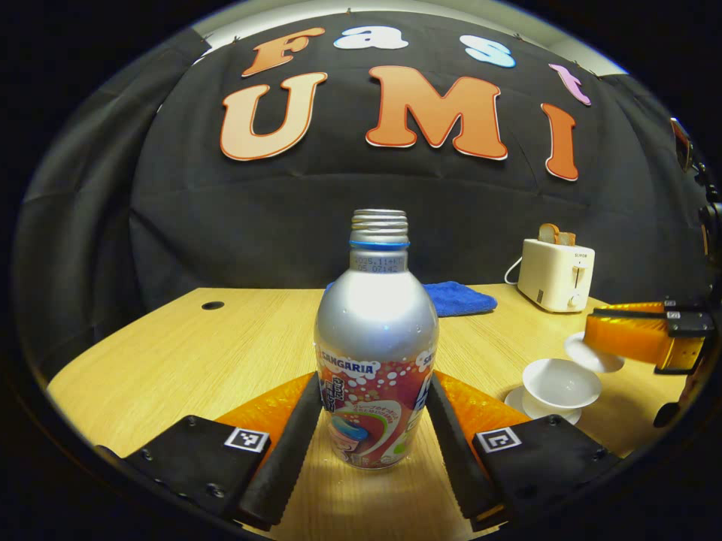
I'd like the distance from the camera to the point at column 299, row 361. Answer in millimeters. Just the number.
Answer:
268
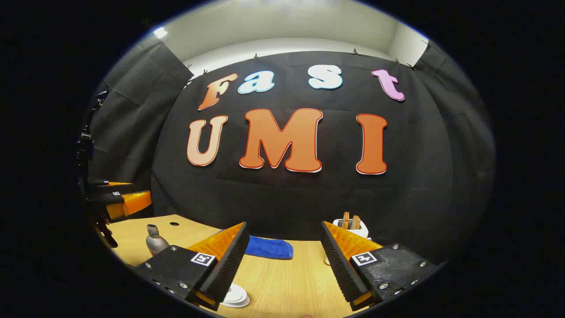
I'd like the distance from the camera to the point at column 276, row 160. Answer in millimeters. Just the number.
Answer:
553
